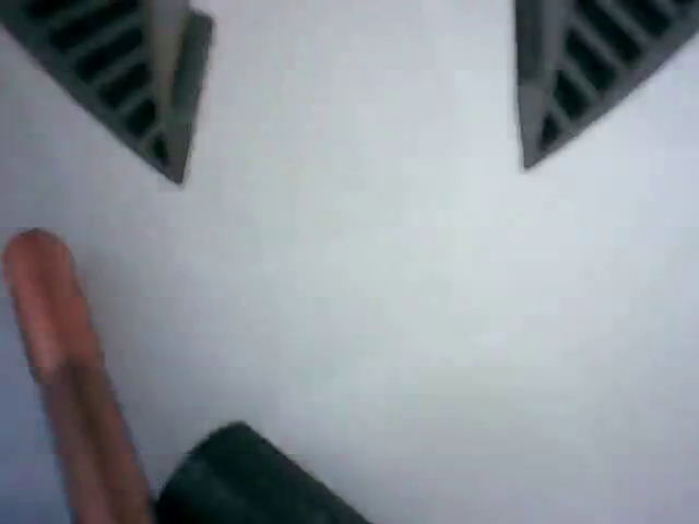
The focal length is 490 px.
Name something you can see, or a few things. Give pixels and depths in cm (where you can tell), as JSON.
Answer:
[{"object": "bolt", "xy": [64, 361], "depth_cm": 16.2}, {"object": "sleeve", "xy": [252, 480]}]

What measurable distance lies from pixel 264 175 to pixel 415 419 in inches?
4.78

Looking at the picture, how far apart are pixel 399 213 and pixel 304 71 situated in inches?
2.44

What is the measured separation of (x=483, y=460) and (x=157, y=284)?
6.27 inches

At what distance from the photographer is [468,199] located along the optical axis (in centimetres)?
18.7

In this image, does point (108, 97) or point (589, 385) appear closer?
point (108, 97)

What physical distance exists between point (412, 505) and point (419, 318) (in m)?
0.093

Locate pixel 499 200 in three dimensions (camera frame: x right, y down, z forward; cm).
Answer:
(5.7, -2.3, 18.7)

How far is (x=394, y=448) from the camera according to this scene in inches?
8.63

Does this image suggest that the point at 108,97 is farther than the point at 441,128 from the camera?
No

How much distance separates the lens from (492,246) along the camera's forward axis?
0.192 meters

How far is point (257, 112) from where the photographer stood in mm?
180

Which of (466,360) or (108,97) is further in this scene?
(466,360)

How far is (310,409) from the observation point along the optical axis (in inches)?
8.43

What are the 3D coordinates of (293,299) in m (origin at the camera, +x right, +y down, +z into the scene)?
(-0.023, 0.015, 0.200)

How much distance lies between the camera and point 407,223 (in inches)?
7.49

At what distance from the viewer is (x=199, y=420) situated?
216mm

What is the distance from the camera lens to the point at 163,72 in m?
0.076
